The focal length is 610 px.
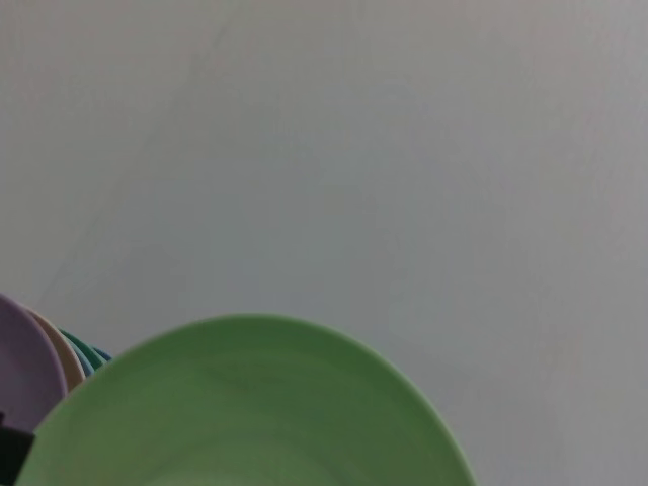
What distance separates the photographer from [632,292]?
55.0cm

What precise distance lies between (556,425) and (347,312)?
20.0cm

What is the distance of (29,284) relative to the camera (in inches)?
21.59

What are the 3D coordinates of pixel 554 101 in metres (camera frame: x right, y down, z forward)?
(0.217, -0.138, 0.599)

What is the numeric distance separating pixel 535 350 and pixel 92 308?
0.391m

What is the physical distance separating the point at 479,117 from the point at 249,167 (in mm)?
227

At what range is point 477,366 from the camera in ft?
1.768

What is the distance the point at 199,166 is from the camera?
582 millimetres

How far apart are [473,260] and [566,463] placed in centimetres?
18.6

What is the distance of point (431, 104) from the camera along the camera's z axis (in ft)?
1.966

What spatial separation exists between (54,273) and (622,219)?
0.516 m

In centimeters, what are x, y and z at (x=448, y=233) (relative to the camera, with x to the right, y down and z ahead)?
(10.9, -1.0, 56.8)

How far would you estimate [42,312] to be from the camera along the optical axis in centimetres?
54.4

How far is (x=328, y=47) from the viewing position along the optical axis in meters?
0.613

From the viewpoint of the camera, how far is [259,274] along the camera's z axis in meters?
0.557

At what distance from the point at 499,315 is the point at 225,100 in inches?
12.93

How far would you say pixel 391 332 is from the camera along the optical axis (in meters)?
0.546

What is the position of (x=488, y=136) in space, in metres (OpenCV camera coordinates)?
(0.151, -0.104, 0.591)
